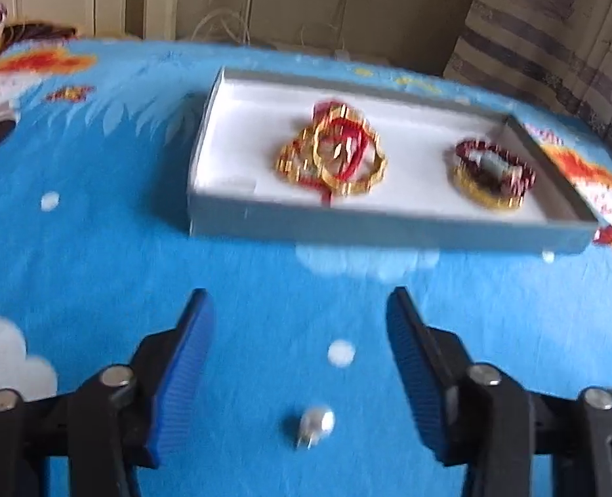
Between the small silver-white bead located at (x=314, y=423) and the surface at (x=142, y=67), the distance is 0.346 m.
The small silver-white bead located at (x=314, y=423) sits 0.153 m from the camera.
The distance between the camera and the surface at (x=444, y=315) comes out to 0.214 m.
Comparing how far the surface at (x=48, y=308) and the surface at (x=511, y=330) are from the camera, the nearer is the surface at (x=48, y=308).
